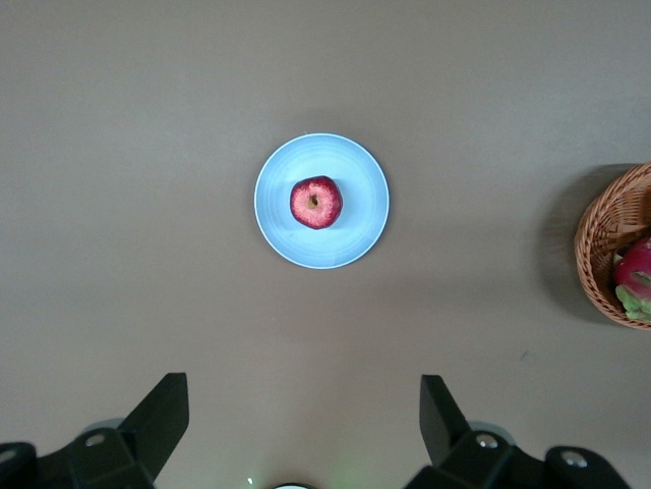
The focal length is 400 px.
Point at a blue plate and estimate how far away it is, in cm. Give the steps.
Location: (312, 155)
Edges: (254, 201), (389, 201)
Size in pixels = 389 − 254 = 135 px
Real size ≈ 19.8 cm
Depth = focal length × real size ÷ size in pixels = 400 × 19.8 ÷ 135 = 58.7 cm
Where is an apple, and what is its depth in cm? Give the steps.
Location: (315, 199)
Edges: (311, 177), (321, 228)
Size in pixels = √((321 − 311)² + (228 − 177)²) = 52 px
Real size ≈ 6.9 cm
Depth = focal length × real size ÷ size in pixels = 400 × 6.9 ÷ 52 = 53.1 cm
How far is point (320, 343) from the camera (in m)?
0.65
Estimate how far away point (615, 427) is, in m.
0.66
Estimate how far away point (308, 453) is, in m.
0.68
